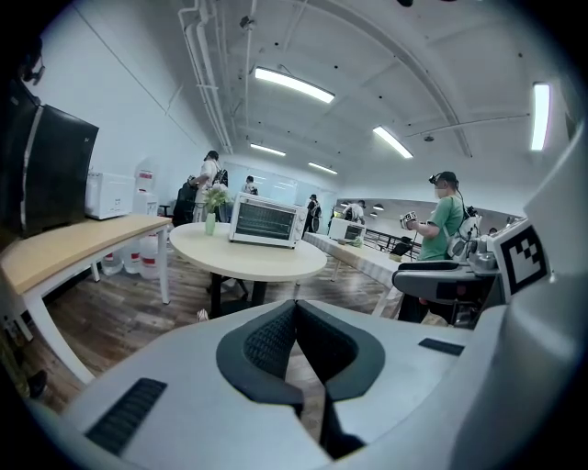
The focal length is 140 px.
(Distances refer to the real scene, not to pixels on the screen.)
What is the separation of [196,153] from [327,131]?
4273mm

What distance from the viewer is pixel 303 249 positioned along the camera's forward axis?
101.4 cm

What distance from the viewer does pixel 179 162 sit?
7.691 feet

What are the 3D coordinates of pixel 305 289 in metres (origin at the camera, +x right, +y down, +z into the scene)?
(0.134, 0.830, 1.969)

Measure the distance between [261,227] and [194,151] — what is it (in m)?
3.803

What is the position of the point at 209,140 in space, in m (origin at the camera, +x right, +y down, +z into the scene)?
(-2.731, -2.908, 3.458)

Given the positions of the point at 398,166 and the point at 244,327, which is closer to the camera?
the point at 244,327

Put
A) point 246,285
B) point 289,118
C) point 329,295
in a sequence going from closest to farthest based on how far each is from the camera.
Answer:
1. point 246,285
2. point 329,295
3. point 289,118

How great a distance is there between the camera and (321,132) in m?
4.408

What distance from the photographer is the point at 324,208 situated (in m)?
6.624

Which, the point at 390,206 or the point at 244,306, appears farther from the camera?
the point at 390,206

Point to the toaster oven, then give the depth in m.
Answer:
(267,221), 0.824 m

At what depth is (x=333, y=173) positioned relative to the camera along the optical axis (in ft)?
21.470

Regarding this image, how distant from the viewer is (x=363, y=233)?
6.266 feet

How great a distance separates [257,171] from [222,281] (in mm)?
5297

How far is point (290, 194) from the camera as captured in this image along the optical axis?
6.156m

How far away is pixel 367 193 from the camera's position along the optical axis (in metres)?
5.679

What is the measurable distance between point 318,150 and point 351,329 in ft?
23.171
